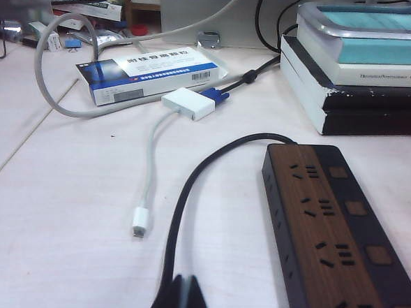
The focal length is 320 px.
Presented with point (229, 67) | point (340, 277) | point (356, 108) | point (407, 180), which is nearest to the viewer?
point (340, 277)

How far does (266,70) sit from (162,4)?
230 millimetres

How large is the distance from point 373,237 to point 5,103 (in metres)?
0.449

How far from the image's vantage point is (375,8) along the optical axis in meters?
0.476

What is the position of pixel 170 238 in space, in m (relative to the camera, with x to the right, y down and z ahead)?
(-0.027, 0.066, 0.248)

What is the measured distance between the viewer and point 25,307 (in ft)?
0.694

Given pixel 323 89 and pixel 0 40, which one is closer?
pixel 323 89

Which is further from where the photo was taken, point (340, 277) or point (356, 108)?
point (356, 108)

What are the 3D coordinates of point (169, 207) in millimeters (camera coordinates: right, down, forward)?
(-32, 47, 283)

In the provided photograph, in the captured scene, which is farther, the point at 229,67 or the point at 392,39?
the point at 229,67

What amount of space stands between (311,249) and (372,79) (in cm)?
26.2

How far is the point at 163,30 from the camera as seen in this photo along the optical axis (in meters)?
0.612

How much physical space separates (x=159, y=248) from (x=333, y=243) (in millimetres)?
128

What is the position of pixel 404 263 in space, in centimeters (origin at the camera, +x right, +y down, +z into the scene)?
(15.4, 8.5, 24.1)

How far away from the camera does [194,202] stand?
0.289m

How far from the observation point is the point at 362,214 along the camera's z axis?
0.237 meters

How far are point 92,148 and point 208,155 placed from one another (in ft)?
0.414

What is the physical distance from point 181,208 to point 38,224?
4.60 inches

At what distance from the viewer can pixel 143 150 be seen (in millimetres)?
350

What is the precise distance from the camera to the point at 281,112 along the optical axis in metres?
0.423

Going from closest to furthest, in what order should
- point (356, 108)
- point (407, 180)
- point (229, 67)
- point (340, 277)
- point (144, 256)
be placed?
point (340, 277), point (144, 256), point (407, 180), point (356, 108), point (229, 67)

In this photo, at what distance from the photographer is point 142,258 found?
24.1cm

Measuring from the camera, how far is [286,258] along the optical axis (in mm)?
224
